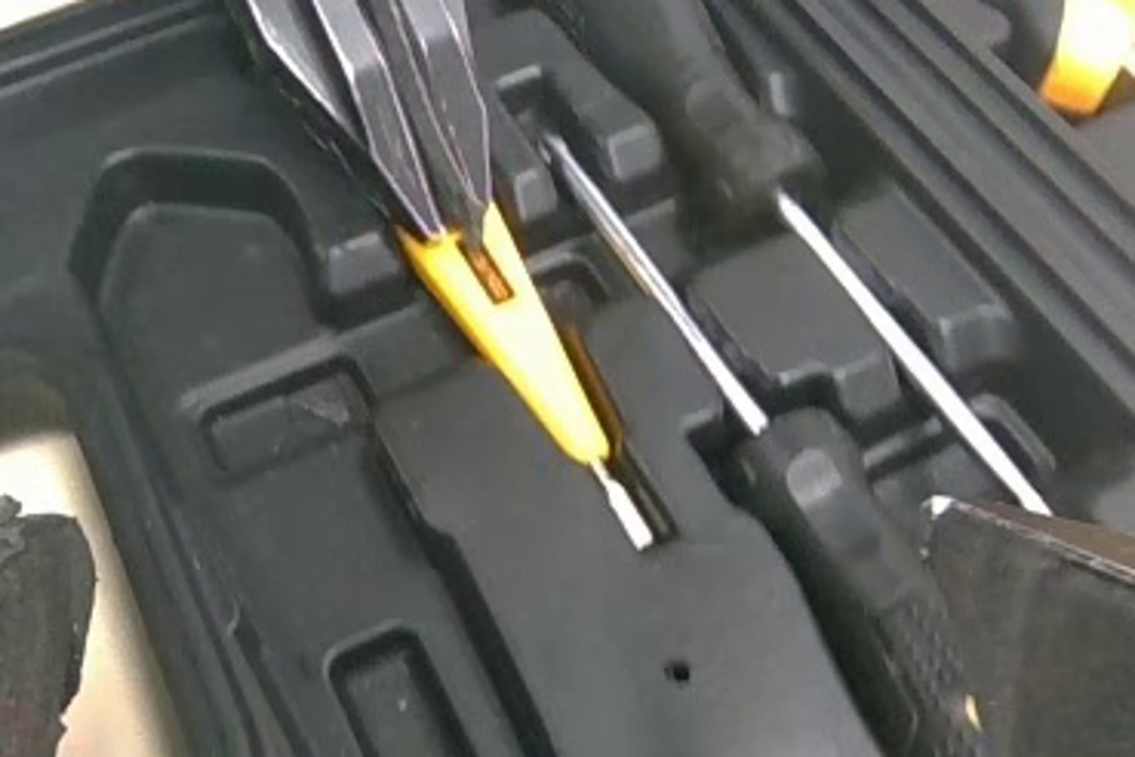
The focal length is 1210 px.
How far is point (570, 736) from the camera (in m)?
0.158
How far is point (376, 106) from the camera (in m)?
0.195
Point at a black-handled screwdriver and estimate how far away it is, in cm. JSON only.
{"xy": [801, 481], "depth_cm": 17.5}
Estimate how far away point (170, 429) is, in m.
0.195
